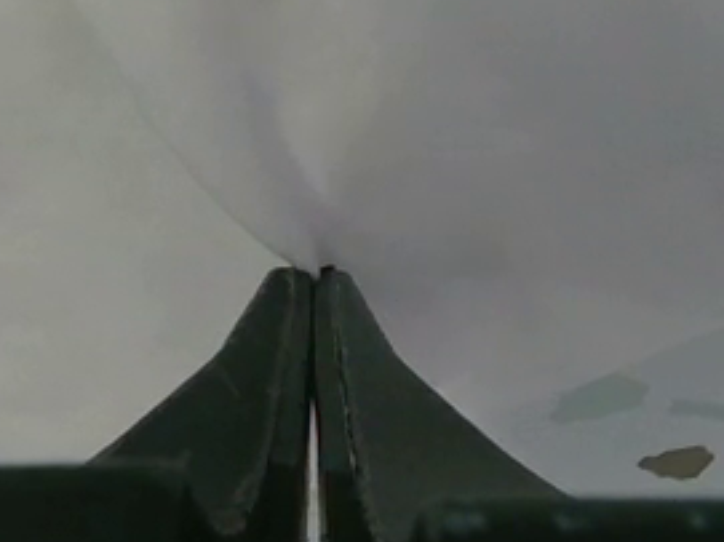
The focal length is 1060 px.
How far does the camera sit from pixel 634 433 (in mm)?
190

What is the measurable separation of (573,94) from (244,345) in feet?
0.211

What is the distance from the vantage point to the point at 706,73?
5.67 inches

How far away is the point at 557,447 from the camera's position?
0.635 ft

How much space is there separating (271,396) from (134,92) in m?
0.072

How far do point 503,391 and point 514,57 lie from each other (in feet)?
0.214

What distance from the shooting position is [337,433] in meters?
0.090

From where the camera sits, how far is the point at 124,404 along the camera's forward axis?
19.7cm

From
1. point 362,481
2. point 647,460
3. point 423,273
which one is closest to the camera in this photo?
point 362,481

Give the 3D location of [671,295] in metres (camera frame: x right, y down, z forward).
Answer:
(0.049, 0.004, 0.169)

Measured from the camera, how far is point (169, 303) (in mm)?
180

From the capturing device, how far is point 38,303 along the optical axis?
0.182 meters

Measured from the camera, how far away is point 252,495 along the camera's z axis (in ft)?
0.238

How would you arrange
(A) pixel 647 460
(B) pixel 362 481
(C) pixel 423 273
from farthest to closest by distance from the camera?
(A) pixel 647 460 → (C) pixel 423 273 → (B) pixel 362 481

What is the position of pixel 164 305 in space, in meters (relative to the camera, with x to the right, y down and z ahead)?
(-0.034, 0.006, 0.180)

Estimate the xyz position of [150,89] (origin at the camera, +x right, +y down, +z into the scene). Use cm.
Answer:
(-3.1, -2.7, 15.3)

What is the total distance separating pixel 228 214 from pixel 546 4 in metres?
0.060

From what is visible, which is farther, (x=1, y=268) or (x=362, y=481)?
(x=1, y=268)

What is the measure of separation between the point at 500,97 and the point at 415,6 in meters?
0.019

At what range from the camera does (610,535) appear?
0.111ft

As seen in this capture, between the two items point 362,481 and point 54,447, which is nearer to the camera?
point 362,481

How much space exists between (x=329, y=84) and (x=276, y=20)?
0.012 meters

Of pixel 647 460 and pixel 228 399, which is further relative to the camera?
pixel 647 460
